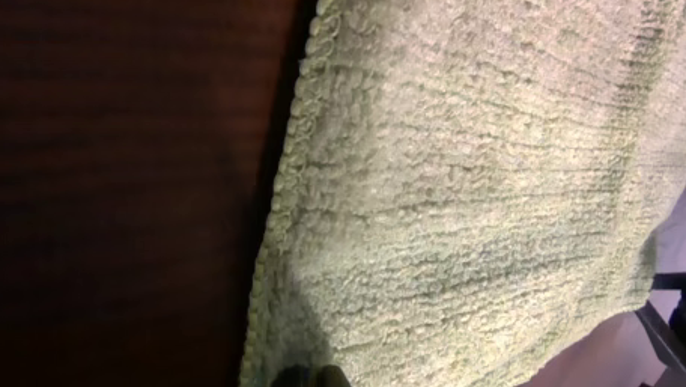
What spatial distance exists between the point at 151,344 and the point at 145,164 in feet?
0.086

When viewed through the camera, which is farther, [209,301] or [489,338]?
[489,338]

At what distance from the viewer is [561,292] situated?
0.182m

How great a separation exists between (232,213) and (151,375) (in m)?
0.026

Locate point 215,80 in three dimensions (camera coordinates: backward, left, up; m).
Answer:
(-0.063, 0.016, 0.015)

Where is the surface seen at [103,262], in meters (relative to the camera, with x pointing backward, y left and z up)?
(-0.058, 0.030, -0.009)

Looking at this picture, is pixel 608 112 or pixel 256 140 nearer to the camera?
pixel 256 140

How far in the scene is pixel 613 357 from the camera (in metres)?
0.352

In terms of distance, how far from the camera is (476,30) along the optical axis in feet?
0.331

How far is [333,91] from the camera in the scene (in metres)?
0.078

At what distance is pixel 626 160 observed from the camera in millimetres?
189

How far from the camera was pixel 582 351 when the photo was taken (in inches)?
10.78

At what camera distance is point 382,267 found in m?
0.101

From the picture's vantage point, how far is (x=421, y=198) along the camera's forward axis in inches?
4.11

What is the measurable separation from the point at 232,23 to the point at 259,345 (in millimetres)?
51

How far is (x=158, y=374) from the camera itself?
0.226 ft

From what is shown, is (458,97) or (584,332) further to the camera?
(584,332)

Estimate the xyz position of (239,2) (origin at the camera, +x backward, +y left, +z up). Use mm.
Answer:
(-62, 13, 24)

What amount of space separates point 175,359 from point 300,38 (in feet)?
0.166

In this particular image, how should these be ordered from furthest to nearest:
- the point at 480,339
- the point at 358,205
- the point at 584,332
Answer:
the point at 584,332 → the point at 480,339 → the point at 358,205

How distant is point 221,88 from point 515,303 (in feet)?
0.410

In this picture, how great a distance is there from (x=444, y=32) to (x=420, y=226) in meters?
0.040

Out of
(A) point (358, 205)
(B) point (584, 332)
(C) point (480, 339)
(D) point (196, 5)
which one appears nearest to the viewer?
(D) point (196, 5)
